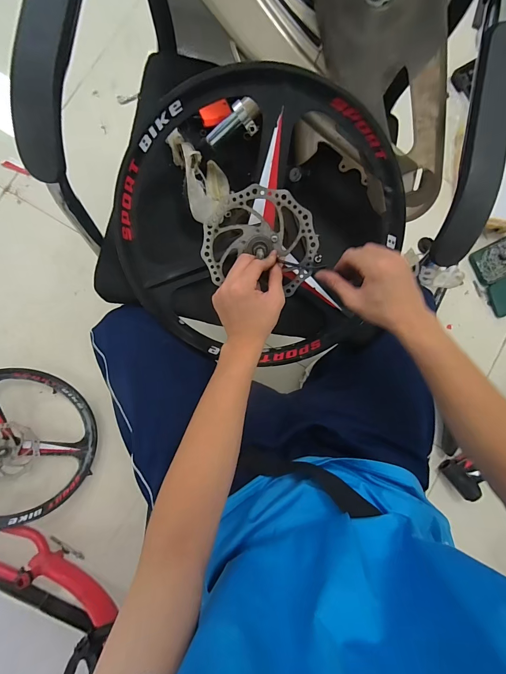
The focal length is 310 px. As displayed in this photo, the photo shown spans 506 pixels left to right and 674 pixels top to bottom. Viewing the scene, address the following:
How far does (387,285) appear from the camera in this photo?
358 millimetres

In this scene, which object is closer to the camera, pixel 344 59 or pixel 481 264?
pixel 344 59

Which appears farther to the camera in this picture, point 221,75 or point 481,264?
point 481,264

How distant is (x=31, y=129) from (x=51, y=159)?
2.9cm

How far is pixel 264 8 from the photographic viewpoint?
0.379m

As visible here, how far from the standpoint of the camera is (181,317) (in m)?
0.526

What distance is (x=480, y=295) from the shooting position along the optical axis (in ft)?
3.479

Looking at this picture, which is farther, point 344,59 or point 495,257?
point 495,257

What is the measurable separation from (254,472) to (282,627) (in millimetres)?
221

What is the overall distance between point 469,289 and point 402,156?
2.649 feet

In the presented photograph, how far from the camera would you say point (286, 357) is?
0.547 m

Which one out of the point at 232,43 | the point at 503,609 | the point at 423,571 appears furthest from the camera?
the point at 232,43

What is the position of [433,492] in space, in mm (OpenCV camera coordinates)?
(608, 523, 1049)

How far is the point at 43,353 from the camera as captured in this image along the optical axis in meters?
0.941

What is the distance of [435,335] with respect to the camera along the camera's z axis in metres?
0.358

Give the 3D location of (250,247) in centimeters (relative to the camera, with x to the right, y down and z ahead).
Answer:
(-0.3, -12.0, 42.1)

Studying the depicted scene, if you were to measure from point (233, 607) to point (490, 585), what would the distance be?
0.663 feet

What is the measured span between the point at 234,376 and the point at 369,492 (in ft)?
0.789

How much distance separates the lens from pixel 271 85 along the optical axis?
1.248ft

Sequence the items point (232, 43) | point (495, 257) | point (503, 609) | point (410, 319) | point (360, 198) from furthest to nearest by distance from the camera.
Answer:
point (495, 257)
point (360, 198)
point (232, 43)
point (410, 319)
point (503, 609)

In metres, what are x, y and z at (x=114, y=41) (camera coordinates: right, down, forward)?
(-0.407, -0.872, 0.922)

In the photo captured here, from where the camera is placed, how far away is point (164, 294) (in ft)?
1.648

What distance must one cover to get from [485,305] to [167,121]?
1.138 meters
